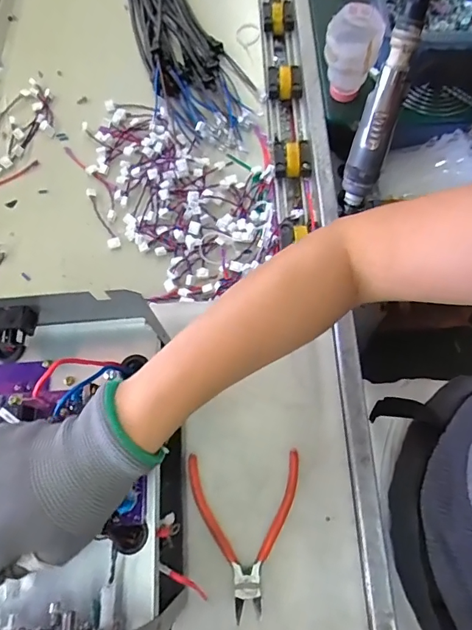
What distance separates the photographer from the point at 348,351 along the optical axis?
1.629 feet

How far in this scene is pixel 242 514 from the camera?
1.508 ft

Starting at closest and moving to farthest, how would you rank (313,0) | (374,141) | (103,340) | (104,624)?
(104,624) → (103,340) → (374,141) → (313,0)

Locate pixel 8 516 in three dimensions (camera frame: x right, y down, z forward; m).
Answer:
(-0.129, 0.114, 0.270)

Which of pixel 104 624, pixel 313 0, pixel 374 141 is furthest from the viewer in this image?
pixel 313 0

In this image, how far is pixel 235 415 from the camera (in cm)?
49.3

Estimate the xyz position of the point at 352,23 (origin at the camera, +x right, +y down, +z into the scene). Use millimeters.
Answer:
(146, -363, 543)

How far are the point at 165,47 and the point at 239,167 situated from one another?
257 mm

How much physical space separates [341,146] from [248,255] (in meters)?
0.203

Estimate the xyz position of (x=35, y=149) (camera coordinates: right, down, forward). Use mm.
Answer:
(-319, -264, 723)

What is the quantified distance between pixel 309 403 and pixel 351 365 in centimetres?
6.1

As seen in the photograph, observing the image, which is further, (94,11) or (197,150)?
(94,11)

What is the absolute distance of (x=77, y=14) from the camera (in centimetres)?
84.0

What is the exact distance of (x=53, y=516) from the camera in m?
0.273

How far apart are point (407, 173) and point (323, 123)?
0.512 ft

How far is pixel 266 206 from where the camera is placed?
2.099 ft

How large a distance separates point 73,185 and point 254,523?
0.538 meters

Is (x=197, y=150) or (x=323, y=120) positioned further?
(x=197, y=150)

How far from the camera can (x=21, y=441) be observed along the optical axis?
294 millimetres

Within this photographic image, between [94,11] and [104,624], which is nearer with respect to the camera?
[104,624]

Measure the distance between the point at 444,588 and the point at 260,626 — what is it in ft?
0.540

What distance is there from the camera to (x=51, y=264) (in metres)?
0.661

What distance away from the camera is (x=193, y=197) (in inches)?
24.99
